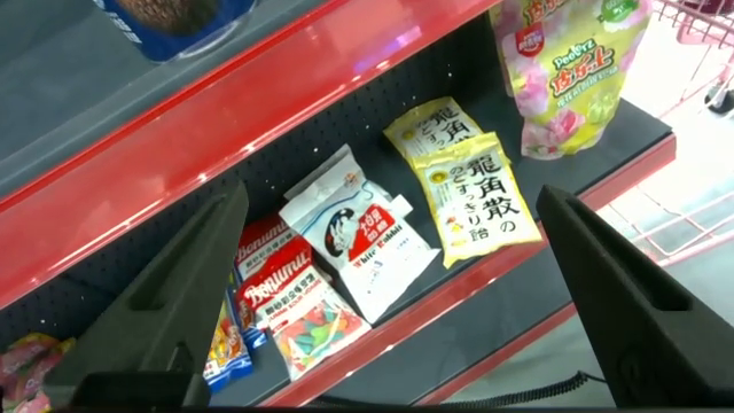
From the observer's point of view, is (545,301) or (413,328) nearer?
(413,328)

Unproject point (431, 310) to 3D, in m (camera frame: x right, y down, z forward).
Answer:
(0.093, 0.134, 0.537)

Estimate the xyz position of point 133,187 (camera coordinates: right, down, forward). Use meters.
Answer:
(-0.112, -0.014, 0.182)

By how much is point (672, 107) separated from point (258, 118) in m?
1.20

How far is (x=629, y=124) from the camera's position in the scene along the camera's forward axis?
1.836ft

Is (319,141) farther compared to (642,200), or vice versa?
(642,200)

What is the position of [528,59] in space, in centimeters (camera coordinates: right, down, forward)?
(19.7, -19.0, 45.9)

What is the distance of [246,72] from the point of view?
0.574ft

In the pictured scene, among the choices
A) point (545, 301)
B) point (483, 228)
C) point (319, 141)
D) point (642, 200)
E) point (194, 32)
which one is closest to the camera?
point (194, 32)

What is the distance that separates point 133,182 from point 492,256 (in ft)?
1.50

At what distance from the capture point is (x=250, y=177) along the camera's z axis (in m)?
0.61

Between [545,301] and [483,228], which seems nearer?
[483,228]

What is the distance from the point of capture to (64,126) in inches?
6.89

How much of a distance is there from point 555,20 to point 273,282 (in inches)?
19.47

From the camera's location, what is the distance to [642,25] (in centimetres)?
45.0

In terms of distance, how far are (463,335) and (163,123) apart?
813 mm

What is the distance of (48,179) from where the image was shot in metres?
0.17

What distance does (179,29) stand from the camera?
0.17 metres

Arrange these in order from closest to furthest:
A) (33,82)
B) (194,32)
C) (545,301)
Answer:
(194,32), (33,82), (545,301)

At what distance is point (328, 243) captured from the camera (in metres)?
0.55

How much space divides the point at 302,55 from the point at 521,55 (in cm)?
37.4

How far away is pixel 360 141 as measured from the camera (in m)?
0.67

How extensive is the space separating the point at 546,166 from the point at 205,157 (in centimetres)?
51.6
